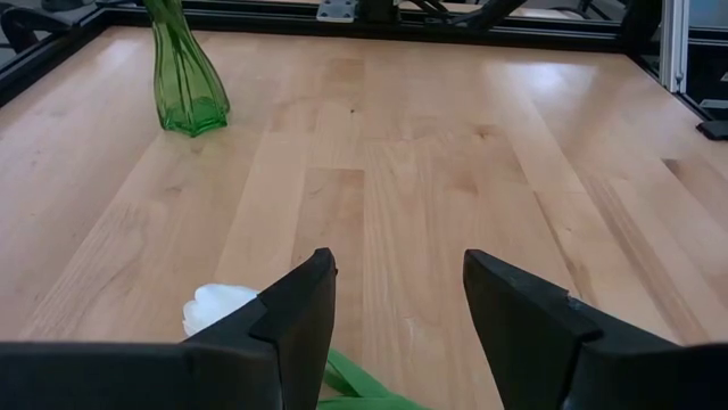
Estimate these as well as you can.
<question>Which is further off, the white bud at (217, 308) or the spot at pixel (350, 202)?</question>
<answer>spot at pixel (350, 202)</answer>
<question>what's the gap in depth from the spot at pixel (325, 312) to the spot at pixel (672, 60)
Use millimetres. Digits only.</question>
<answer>364</answer>
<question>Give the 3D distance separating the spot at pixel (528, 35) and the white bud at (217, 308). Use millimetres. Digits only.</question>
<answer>543</answer>
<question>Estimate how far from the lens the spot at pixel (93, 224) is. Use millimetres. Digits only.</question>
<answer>258</answer>
